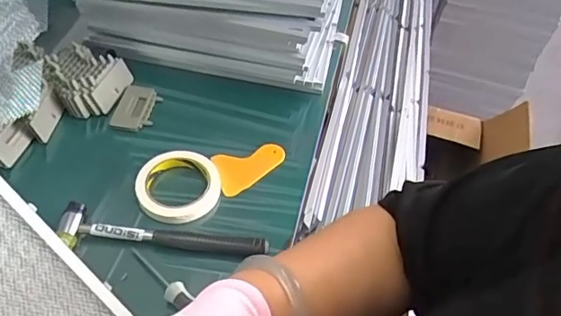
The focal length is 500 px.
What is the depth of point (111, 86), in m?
0.737
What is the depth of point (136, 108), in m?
0.724
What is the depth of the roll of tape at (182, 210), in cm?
63.9
